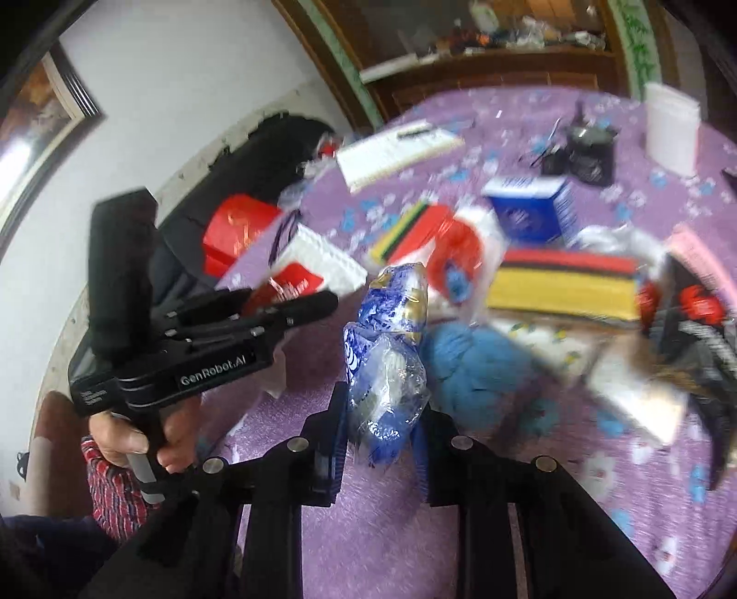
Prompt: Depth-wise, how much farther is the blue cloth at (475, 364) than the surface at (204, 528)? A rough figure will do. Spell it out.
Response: three inches

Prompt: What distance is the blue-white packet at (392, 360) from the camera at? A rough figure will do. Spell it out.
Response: four inches

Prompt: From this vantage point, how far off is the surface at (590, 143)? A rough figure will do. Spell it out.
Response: seven inches

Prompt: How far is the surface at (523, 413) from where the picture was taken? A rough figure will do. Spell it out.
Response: five inches

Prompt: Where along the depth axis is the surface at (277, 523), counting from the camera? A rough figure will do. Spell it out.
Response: two inches

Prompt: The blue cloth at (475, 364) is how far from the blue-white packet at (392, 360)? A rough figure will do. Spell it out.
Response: two inches

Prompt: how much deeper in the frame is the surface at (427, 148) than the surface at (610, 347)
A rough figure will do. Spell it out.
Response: ten inches

